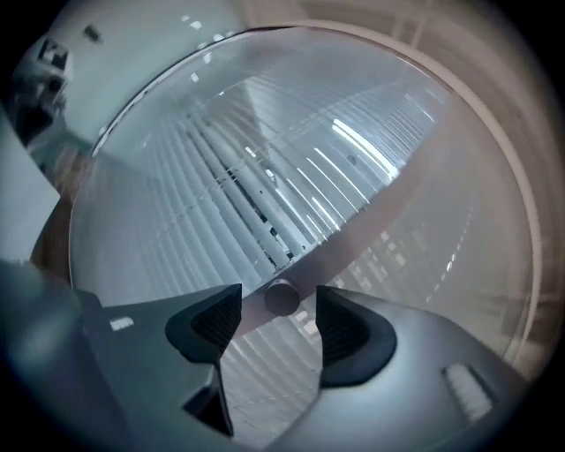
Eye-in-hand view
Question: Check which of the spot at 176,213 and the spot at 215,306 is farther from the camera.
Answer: Probably the spot at 176,213.

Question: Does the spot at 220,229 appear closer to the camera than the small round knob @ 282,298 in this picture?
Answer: no

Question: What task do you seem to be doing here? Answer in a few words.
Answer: Grasping a lid by its knob

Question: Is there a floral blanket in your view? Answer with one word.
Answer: No

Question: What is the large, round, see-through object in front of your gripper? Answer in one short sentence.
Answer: It looks like a clear glass lid.

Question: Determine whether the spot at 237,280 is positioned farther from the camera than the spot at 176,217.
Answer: no

